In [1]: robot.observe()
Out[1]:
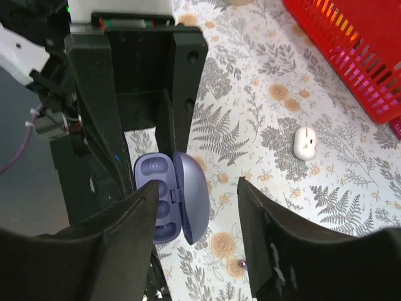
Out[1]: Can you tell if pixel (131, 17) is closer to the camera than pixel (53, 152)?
Yes
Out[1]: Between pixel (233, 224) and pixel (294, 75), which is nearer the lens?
pixel (233, 224)
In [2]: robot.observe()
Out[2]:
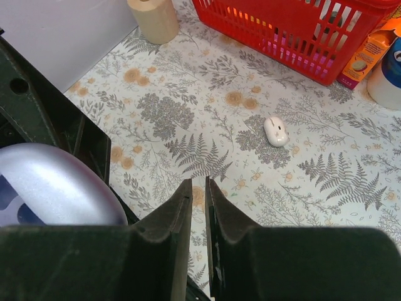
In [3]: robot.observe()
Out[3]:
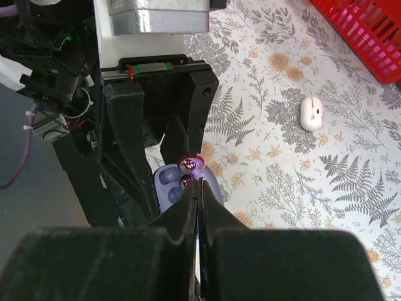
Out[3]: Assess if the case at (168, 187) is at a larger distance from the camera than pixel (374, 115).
No
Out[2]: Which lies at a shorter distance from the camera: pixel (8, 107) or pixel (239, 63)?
pixel (8, 107)
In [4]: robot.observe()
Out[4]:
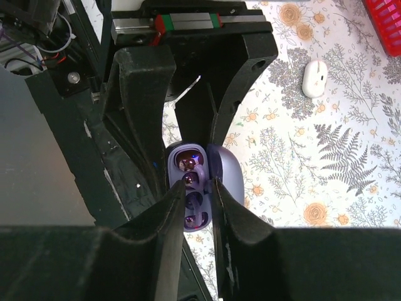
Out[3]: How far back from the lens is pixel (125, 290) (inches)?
1.2
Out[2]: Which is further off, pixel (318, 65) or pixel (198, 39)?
pixel (198, 39)
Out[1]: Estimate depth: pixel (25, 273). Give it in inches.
1.5
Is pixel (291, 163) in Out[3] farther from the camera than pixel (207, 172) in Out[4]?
Yes
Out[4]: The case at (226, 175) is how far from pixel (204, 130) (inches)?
1.4
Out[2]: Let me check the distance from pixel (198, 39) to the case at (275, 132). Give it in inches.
13.4
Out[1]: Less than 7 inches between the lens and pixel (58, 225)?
No
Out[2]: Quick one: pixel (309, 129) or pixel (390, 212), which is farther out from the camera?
pixel (309, 129)
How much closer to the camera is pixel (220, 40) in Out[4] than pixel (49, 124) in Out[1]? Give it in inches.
15.4
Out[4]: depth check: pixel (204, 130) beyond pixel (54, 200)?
No
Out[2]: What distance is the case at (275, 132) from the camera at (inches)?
19.5
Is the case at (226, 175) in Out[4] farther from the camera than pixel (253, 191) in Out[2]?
No
